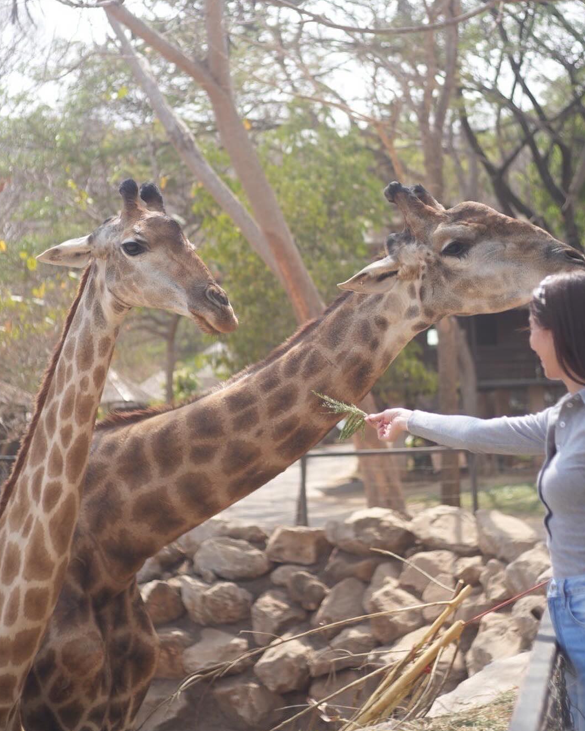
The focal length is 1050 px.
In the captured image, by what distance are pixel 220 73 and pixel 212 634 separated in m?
6.53

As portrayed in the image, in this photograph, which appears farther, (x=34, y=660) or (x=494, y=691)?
(x=494, y=691)

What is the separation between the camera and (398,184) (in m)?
5.07

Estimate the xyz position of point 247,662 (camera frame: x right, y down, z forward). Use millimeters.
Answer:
(-411, 2707, 9669)

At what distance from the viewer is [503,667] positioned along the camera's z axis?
6.57m

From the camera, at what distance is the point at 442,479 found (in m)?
13.9

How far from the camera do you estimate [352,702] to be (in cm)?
891

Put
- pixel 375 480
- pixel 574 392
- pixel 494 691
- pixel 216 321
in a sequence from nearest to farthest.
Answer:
pixel 574 392 → pixel 216 321 → pixel 494 691 → pixel 375 480

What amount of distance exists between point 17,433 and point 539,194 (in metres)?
21.5

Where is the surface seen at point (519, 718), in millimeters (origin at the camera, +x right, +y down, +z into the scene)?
(464, 723, 2153)

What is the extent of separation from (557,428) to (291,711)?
7.16 m

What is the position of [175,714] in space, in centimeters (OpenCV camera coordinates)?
(-103, 309, 942)

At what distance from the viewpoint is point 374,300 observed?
5.10 meters

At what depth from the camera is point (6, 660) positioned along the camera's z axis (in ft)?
13.7

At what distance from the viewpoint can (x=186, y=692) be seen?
9.65 m

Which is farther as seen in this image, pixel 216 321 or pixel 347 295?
pixel 347 295

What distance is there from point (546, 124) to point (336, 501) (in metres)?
8.85

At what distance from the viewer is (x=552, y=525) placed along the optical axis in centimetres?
283

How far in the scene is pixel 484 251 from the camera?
488 centimetres

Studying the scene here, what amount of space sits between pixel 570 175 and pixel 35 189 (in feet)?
36.3

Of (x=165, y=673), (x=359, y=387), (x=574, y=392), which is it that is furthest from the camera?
(x=165, y=673)

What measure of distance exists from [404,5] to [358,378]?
13186 mm

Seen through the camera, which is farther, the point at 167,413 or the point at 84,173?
the point at 84,173
